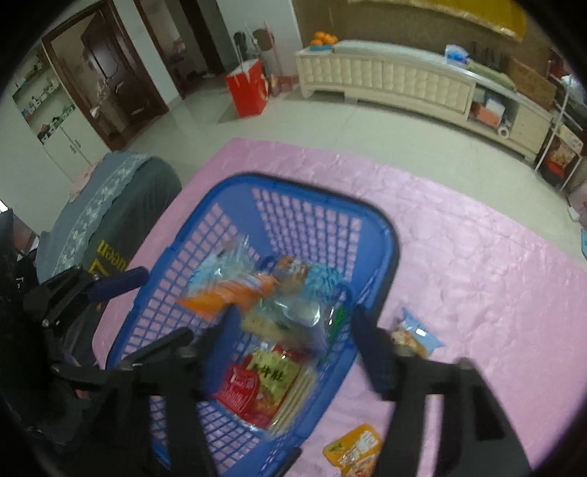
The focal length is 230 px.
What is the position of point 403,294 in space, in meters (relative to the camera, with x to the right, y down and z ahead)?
(0.129, 0.054, 0.242)

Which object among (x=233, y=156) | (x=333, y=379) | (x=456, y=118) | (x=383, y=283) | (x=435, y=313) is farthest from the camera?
(x=456, y=118)

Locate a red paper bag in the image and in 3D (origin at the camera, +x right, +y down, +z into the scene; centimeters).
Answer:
(246, 88), at (-31.4, -104.1, 115.0)

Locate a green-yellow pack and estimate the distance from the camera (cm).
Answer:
(275,371), 22.0 cm

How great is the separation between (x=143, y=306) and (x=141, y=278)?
0.117ft

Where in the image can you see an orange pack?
(217, 297)

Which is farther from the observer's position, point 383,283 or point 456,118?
point 456,118

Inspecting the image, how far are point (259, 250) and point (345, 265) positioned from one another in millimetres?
115

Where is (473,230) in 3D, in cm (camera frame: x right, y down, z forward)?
(26.5, -2.8, 25.5)

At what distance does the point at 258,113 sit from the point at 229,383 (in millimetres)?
1587

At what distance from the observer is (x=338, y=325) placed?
240 millimetres

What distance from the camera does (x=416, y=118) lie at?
1.05 meters

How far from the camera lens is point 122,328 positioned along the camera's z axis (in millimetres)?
151

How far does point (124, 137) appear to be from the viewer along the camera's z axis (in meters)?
2.13

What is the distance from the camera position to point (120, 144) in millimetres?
2060

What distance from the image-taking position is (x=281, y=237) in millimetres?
261

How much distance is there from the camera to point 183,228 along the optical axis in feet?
0.62

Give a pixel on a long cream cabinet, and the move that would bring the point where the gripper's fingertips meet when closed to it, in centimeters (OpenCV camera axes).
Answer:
(404, 81), offset (63.5, -102.0, 78.6)

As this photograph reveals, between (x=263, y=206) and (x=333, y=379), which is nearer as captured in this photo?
(x=333, y=379)

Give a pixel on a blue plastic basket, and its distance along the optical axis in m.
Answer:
(206, 206), 0.201 m

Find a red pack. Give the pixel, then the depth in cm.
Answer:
(239, 389), 21.1 cm

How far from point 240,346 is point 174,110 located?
9.064 feet

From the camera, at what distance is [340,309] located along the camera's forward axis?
0.25 m
